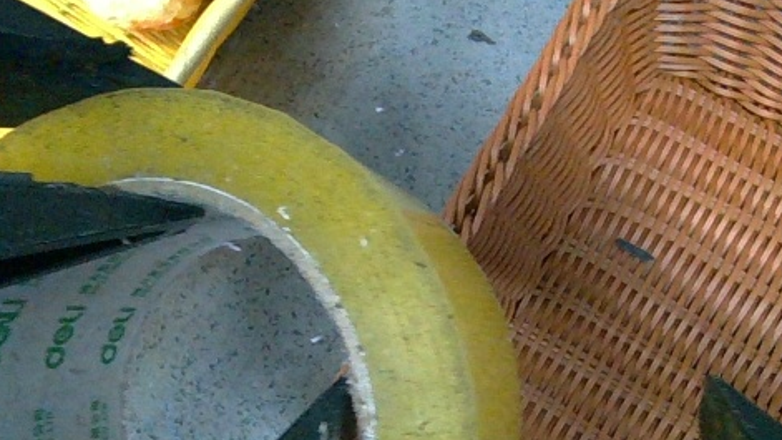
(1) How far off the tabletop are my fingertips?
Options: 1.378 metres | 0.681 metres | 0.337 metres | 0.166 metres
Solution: 0.166 metres
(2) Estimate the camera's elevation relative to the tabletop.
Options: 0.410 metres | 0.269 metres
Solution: 0.269 metres
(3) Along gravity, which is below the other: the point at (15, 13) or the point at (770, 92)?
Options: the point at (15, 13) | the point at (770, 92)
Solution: the point at (770, 92)
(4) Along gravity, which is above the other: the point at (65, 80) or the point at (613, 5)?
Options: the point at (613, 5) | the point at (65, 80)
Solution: the point at (65, 80)
